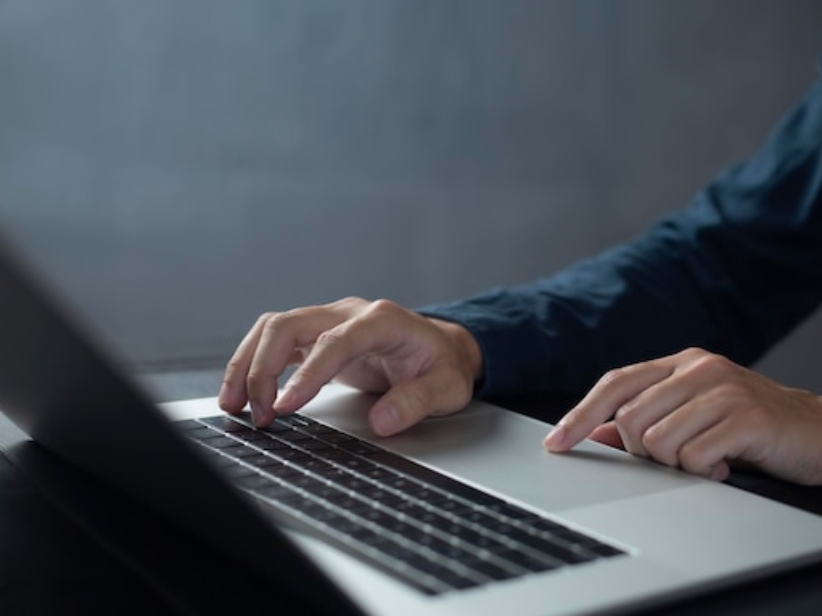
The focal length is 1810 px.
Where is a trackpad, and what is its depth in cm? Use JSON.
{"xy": [526, 462], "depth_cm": 96.3}
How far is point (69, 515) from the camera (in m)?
0.889
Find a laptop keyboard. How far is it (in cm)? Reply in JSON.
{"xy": [386, 505], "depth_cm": 85.9}
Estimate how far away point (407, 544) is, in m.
0.806
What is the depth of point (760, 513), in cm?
88.9
